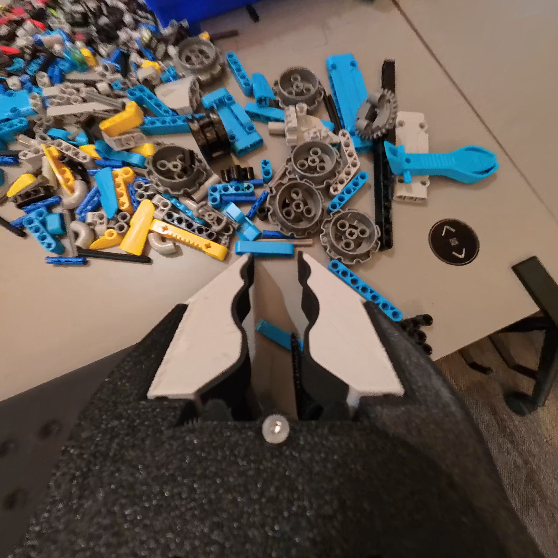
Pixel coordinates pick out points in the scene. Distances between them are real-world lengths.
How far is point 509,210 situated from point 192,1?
295mm

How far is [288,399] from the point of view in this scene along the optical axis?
142 millimetres

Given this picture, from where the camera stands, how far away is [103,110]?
17.9 cm

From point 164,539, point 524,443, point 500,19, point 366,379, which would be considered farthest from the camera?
point 524,443

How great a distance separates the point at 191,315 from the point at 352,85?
0.213 m

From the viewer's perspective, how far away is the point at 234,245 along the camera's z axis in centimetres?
16.4

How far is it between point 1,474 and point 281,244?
18.4 cm

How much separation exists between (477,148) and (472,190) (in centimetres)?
2.9

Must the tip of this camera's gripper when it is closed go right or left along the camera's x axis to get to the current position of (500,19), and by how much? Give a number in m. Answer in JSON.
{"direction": "right", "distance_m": 0.203}

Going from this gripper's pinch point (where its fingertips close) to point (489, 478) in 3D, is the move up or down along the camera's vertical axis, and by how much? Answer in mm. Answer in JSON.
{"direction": "down", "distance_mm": 55}

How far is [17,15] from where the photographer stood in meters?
0.203

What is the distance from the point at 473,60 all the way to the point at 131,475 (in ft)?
1.111

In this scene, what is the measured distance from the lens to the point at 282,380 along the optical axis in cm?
14.4

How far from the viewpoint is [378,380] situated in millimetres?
65

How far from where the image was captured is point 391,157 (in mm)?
145

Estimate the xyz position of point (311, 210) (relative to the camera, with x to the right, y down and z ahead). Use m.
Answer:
(0.022, -0.047, 0.161)

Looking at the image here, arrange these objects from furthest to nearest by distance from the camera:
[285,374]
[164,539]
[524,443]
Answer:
[524,443], [285,374], [164,539]

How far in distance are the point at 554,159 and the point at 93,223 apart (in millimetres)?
346

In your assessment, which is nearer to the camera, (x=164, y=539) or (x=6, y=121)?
(x=164, y=539)

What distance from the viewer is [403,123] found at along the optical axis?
0.178 metres

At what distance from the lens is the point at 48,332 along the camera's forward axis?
0.490 feet

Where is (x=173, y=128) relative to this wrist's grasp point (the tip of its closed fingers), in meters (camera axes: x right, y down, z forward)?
(-0.079, -0.100, 0.026)

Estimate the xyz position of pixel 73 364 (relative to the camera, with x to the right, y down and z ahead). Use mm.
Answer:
(-127, 53, 145)

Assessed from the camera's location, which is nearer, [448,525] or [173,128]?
[448,525]

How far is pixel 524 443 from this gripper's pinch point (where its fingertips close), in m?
1.120

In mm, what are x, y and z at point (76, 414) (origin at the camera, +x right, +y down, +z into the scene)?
(-103, 69, 119)

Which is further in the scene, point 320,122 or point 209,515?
point 320,122
